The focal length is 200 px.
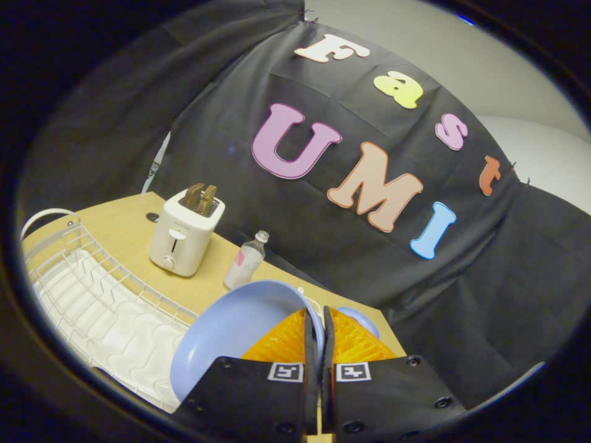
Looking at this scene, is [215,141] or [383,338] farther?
[215,141]

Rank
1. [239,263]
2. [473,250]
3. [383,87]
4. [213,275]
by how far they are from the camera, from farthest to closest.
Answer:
[473,250], [383,87], [213,275], [239,263]

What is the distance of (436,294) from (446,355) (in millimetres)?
408

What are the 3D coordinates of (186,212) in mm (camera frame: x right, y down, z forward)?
(-227, -23, 375)

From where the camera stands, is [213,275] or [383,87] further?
[383,87]

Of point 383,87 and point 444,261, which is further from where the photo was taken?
point 444,261

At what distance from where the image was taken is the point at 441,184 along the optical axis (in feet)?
2.327

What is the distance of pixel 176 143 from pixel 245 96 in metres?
0.352

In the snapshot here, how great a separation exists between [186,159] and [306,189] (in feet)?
1.703

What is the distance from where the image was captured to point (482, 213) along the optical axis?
0.709 metres

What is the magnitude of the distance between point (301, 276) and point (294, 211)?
316 millimetres

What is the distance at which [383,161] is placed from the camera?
70.2 centimetres

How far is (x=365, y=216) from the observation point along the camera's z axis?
75.3cm

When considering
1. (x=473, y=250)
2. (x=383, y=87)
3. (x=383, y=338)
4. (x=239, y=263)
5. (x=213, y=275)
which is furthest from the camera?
(x=473, y=250)

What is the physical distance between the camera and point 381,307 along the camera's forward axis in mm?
841

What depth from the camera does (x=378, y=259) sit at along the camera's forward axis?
31.12 inches

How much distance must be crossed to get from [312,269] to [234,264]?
17.50 inches

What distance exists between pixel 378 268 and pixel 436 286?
15.46 inches

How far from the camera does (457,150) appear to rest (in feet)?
2.186

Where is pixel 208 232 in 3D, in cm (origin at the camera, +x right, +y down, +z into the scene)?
(-17.9, 2.5, 38.7)

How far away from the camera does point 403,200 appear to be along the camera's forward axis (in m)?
0.733

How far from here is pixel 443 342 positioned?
62.2 centimetres

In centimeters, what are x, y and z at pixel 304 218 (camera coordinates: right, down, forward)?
(3.3, -1.5, 76.3)
